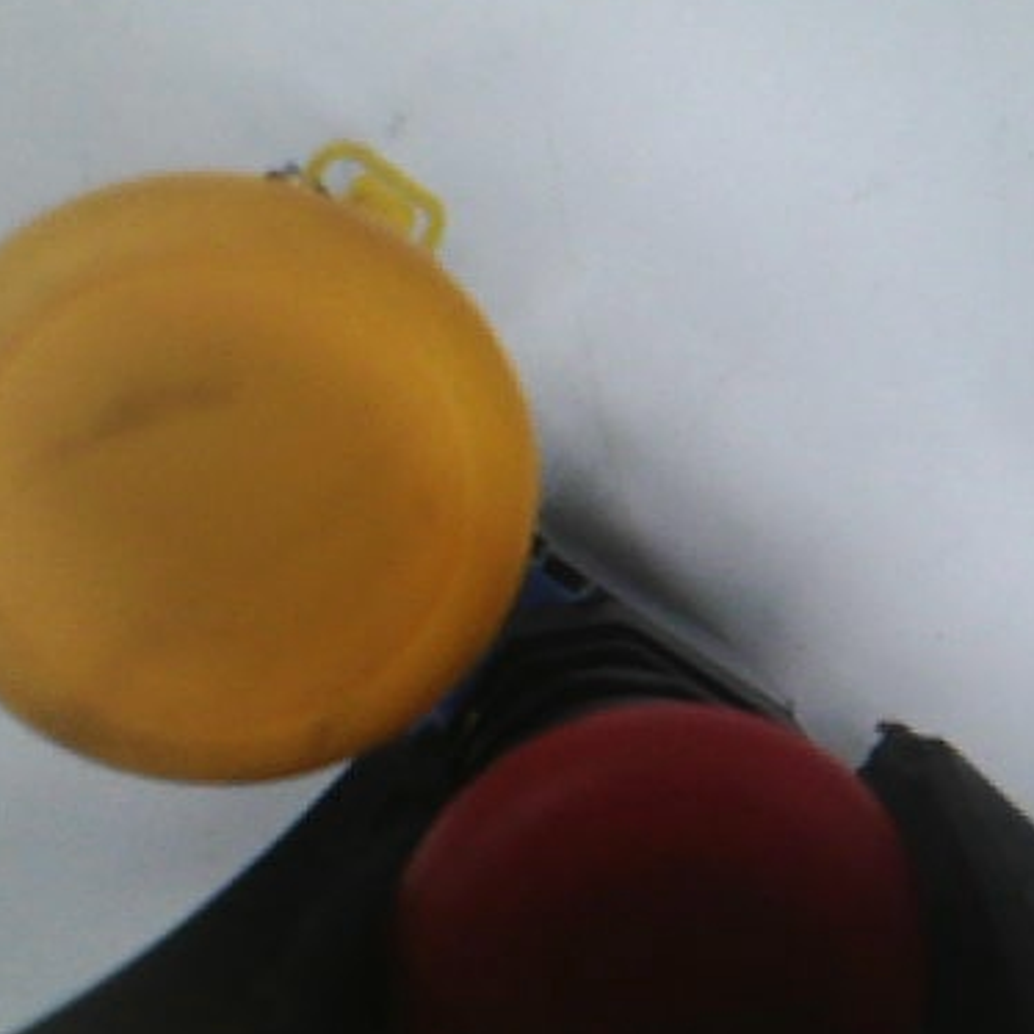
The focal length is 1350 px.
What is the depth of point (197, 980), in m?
0.080
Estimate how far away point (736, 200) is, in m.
0.162
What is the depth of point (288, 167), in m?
0.150
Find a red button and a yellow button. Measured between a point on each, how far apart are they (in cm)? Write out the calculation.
Red button: at (659, 963), depth: about 9.4 cm
Yellow button: at (214, 471), depth: about 8.1 cm
Offset in the image plane: about 4.3 cm
Depth offset = 9.4 - 8.1 = 1.3 cm
Straight-line distance = sqrt(offset in the image plane^2 + depth offset^2) = sqrt(4.3^2 + 1.3^2) = 4.5 cm
